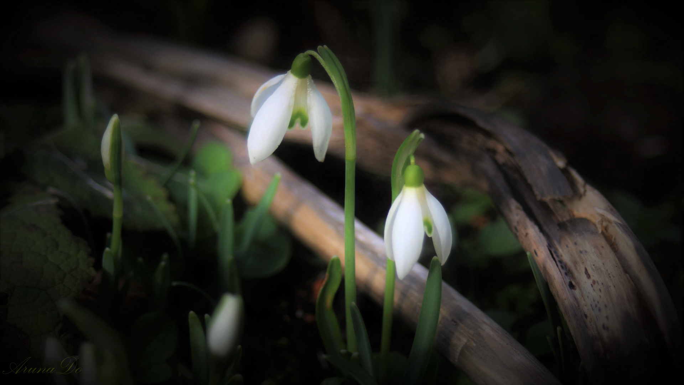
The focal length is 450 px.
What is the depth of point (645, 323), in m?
0.132
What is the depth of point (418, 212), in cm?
12.4
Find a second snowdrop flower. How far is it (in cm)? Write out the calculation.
Location: (416, 223)
Opposite edges: (402, 278), (419, 166)
Size in pixels = √((419 − 402)² + (278 − 166)²) = 113 px
Real size ≈ 3.1 cm
Distance from the camera = focal length × real size ÷ size in pixels = 450 × 3.1 ÷ 113 = 12.3 cm
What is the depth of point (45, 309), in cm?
14.4
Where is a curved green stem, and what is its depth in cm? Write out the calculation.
Location: (350, 179)
Opposite edges: (325, 46), (356, 350)
Size in pixels = √((356 − 325)² + (350 − 46)²) = 306 px
Real size ≈ 9.2 cm
Distance from the camera = focal length × real size ÷ size in pixels = 450 × 9.2 ÷ 306 = 13.5 cm
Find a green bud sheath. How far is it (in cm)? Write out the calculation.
Location: (113, 150)
Opposite edges: (113, 115), (115, 185)
Size in pixels = √((115 − 113)² + (185 − 115)²) = 70 px
Real size ≈ 2.2 cm
Distance from the camera = focal length × real size ÷ size in pixels = 450 × 2.2 ÷ 70 = 14.1 cm
